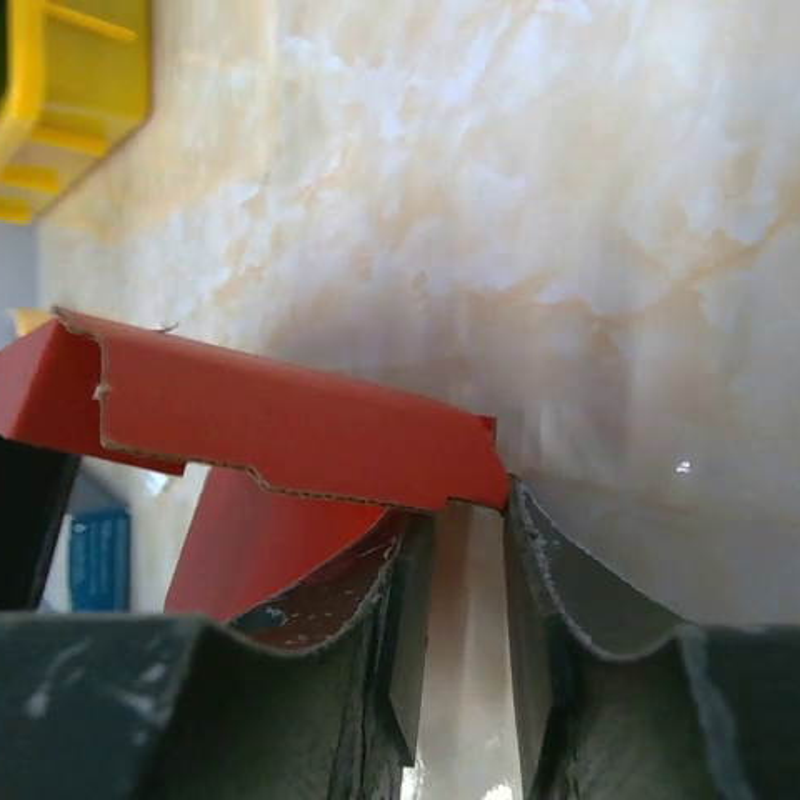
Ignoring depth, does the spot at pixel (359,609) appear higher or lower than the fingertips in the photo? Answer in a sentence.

In the photo, the spot at pixel (359,609) appears lower than the fingertips.

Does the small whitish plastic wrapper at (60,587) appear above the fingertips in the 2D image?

Nope.

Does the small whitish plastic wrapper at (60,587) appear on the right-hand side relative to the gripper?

Nope.

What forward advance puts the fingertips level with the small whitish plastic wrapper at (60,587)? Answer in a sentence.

Along the gripper's pointing direction, the small whitish plastic wrapper at (60,587) lies ahead of the fingertips by 84 mm.

